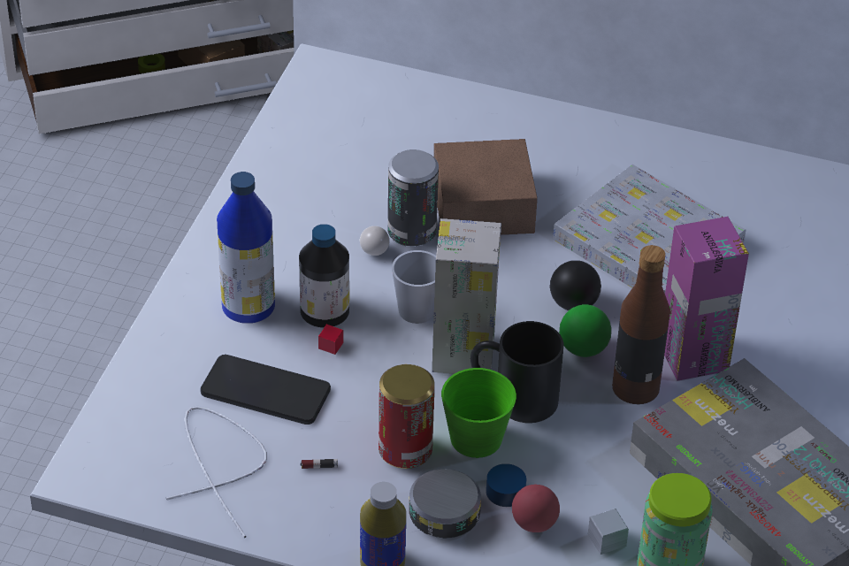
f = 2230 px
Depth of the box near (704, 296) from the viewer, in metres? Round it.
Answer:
2.7 m
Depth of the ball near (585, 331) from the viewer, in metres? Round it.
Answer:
2.8 m
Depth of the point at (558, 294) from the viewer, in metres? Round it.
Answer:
2.9 m
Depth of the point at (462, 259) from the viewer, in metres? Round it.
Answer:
2.7 m
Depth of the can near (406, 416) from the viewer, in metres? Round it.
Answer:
2.6 m
